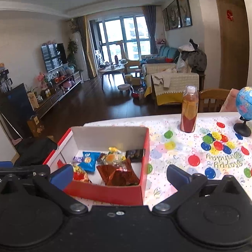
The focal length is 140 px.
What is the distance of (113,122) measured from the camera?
2.300 feet

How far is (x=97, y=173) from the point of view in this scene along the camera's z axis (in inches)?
17.59

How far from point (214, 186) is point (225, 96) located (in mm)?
1066

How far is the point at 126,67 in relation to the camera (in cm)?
416.5

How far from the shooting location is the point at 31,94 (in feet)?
6.994

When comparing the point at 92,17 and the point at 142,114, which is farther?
the point at 92,17

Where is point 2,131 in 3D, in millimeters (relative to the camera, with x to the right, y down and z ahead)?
(-1651, 56, 1404)

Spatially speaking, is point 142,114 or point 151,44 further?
point 151,44

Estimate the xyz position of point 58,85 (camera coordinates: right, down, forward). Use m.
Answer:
(-1.633, -0.991, 3.157)

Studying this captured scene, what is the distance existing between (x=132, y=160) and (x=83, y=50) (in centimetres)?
484.6

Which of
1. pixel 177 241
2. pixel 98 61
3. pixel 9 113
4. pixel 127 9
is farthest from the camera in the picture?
pixel 98 61

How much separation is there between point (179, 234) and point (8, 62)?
9.567ft

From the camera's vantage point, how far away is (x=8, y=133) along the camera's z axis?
1.798m

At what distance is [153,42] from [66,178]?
16.750 feet

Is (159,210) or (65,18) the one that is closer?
(159,210)

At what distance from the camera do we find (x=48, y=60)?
9.848ft

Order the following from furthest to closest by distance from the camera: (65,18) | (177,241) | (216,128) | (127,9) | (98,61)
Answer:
1. (98,61)
2. (127,9)
3. (65,18)
4. (216,128)
5. (177,241)

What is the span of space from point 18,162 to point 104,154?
377 mm

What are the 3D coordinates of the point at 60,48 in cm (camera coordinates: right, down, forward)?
(-189.1, -232.2, 348.8)

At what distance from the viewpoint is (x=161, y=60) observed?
2.737 m

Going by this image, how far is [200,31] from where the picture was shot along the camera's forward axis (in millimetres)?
1667

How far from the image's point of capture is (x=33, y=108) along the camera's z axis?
2.177 meters

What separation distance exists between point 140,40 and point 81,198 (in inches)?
201.66
